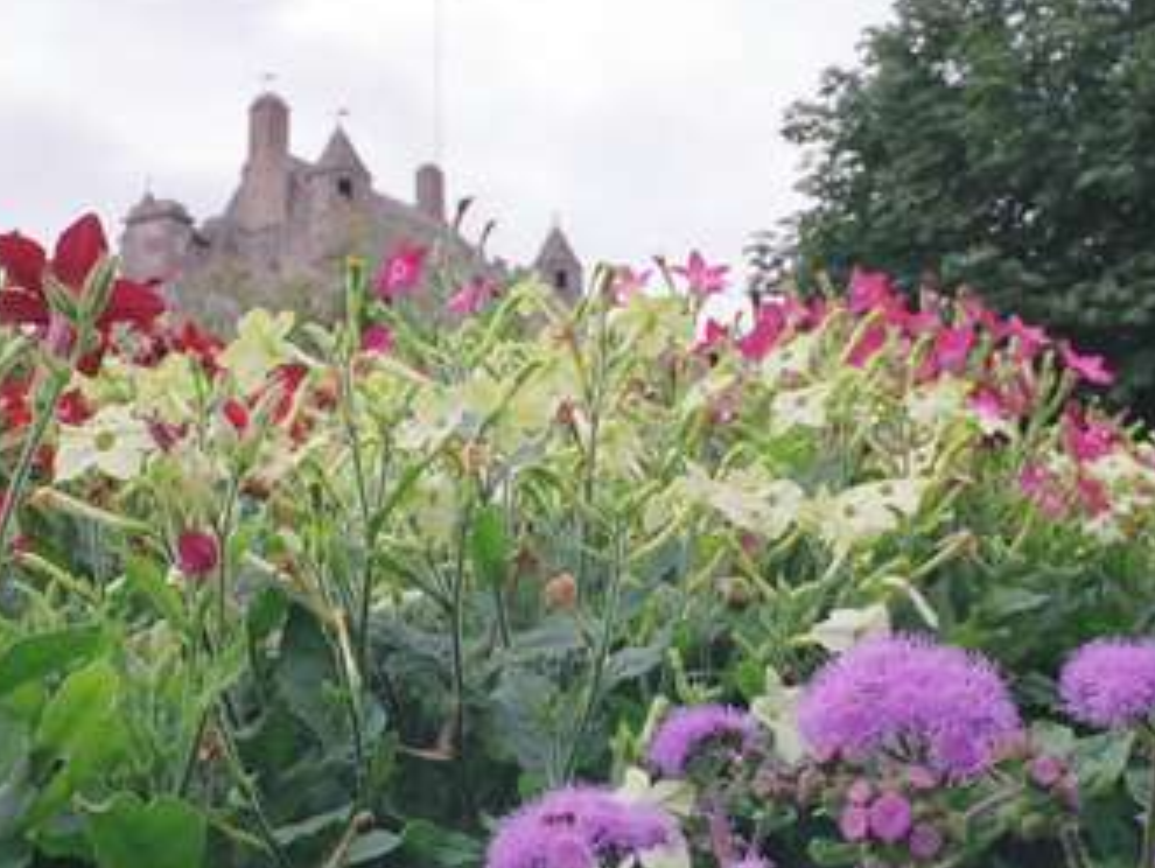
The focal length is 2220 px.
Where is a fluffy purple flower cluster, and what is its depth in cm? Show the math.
Pixel: (908, 708)
Edges: (803, 698), (1016, 715)
Size in pixels = sqrt((1016 - 803)**2 + (715 - 698)**2) = 214 px
Actual size ~ 6.7 cm
Distance from the camera = focal length * actual size / size in pixels = 2220 * 6.7 / 214 = 69.5 cm
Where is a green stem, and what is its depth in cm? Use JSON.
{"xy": [1153, 848], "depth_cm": 74.9}
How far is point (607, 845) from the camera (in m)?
0.740
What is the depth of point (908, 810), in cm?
66.2
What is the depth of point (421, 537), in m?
0.964
